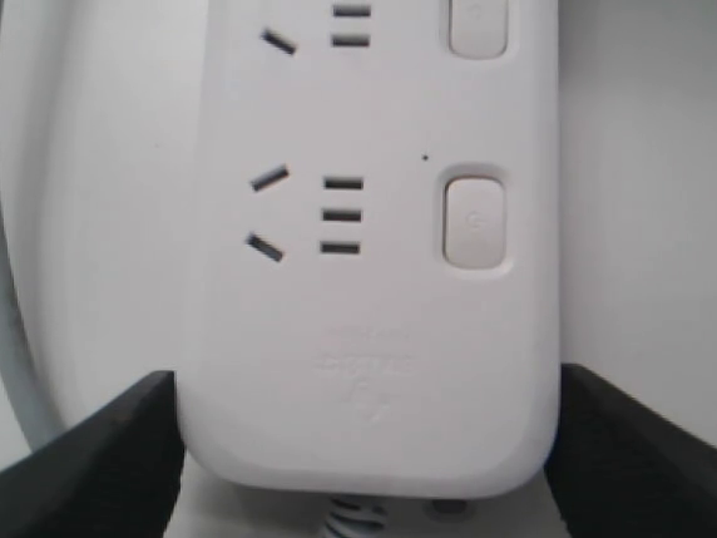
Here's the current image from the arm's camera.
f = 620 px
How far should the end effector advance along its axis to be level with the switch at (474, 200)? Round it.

1 centimeter

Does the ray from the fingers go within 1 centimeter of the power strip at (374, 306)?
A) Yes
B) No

B)

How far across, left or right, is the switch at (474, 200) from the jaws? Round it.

right 2 centimeters

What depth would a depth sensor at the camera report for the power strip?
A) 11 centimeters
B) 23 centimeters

A)

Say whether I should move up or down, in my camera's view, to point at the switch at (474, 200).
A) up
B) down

A)

